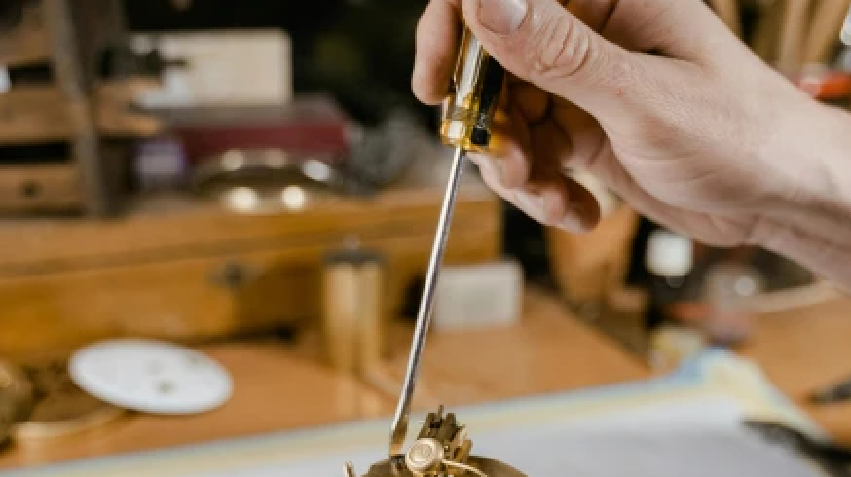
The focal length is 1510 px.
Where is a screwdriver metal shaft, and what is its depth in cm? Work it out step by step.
Location: (427, 304)
Edge pixels: (392, 452), (462, 148)
Span in the image = √((462 − 392)² + (452 − 148)²) = 312 px
True span ≈ 8.5 cm
Depth = focal length × true span ÷ span in the image = 1510 × 8.5 ÷ 312 = 41.1 cm
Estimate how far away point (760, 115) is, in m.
0.491
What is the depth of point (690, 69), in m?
0.473
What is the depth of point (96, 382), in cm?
59.0
